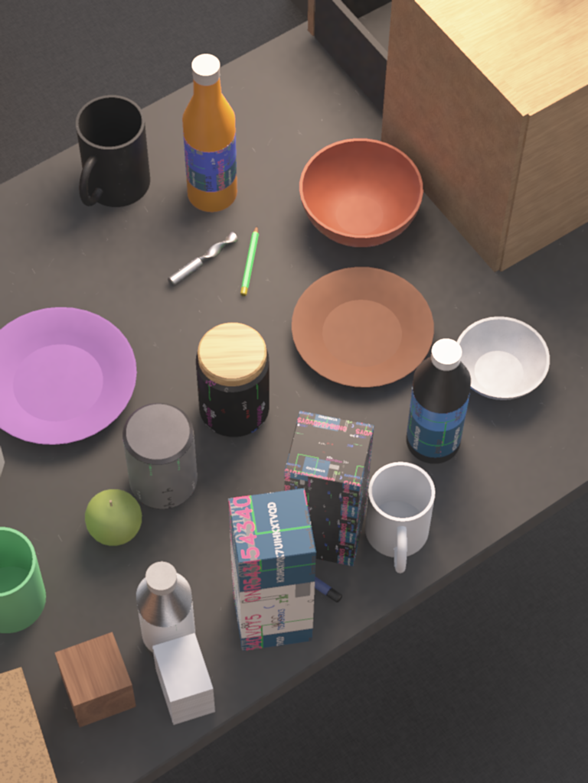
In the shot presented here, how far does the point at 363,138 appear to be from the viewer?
2154mm

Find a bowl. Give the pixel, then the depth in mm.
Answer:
[360,192], 2181 mm

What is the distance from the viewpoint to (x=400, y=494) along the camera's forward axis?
1957 millimetres

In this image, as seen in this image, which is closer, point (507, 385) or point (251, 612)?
point (251, 612)

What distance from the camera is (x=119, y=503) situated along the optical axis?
1.910 metres

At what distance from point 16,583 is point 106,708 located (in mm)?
181

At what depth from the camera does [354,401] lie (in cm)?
203.9

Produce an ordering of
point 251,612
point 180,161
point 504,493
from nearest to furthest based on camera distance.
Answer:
point 251,612
point 504,493
point 180,161

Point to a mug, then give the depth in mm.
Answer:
[399, 501], 1971 mm

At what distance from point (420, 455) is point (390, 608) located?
0.595 feet

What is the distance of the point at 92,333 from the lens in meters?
2.066

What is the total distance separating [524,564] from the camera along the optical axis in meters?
2.882

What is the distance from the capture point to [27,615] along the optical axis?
1.878 metres

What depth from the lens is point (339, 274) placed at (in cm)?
210.4

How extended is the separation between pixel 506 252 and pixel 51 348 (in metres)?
0.534

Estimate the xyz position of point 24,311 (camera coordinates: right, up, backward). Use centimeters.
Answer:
(-31.1, 9.2, -209.6)

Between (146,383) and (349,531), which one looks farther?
(146,383)

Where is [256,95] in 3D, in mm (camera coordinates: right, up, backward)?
(-46, 368, -2261)

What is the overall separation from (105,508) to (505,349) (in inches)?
19.60
